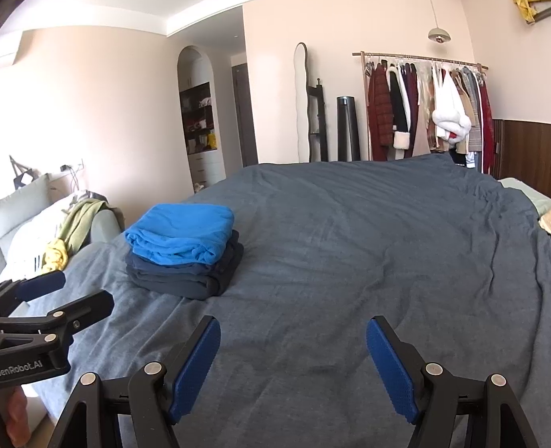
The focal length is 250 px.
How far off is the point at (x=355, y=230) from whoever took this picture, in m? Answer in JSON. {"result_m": 0.6}
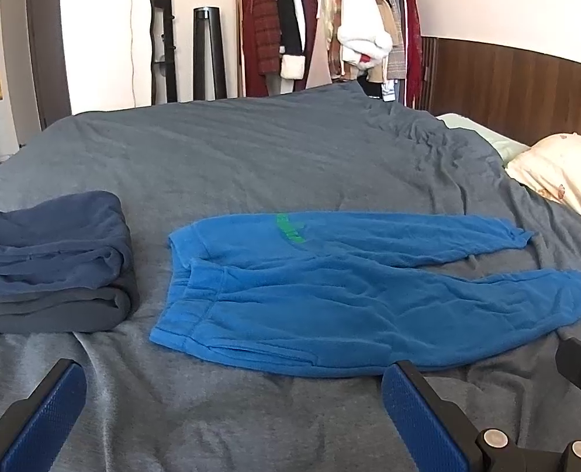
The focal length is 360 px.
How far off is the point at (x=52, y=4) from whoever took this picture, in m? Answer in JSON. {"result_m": 2.4}
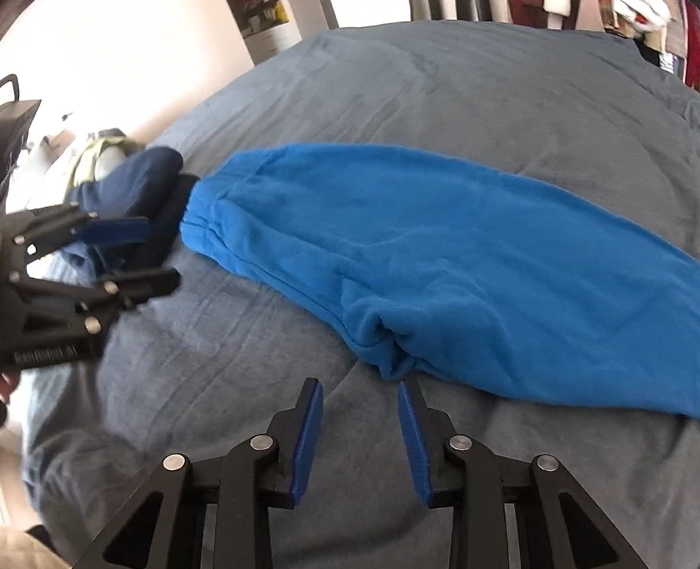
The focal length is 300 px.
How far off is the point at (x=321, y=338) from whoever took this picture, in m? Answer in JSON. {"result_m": 0.2}
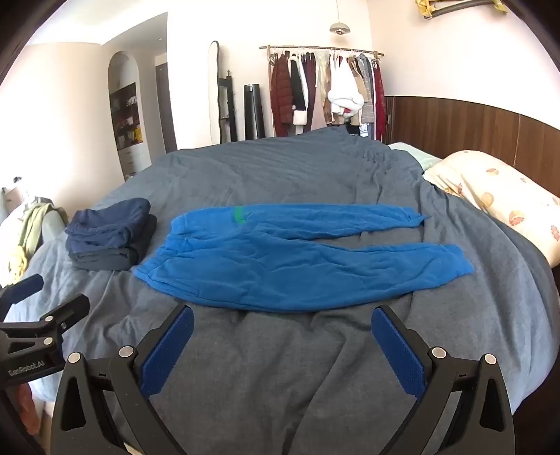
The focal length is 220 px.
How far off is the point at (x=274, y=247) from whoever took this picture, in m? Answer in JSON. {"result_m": 0.4}
